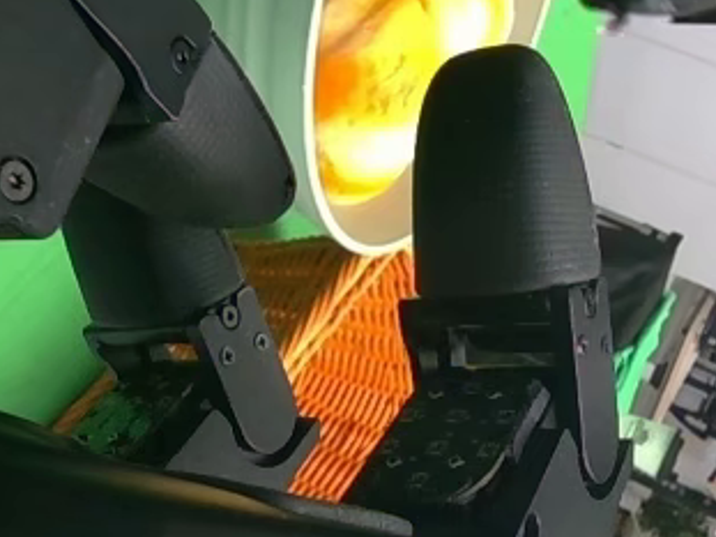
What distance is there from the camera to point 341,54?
36.1 cm

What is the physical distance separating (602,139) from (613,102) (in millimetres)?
137

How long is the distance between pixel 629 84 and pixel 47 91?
111.50 inches

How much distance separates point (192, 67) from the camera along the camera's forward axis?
0.089 m

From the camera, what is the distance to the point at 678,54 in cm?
257.6

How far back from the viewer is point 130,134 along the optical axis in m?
0.093

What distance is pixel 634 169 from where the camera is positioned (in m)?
2.849

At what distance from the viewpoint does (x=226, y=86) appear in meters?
0.098

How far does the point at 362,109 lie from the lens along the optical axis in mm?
368

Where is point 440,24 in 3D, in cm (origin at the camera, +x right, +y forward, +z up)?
(3.6, 38.4, 10.1)

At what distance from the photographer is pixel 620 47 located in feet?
8.793

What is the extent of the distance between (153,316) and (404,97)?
248 millimetres

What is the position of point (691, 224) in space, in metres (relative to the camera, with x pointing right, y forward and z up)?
(1.082, 2.812, 0.147)

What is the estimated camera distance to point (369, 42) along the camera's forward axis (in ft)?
1.196

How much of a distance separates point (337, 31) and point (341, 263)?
0.092 m

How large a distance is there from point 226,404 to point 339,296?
225mm

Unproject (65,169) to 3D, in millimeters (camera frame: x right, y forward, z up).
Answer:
(-23, 77, 8)
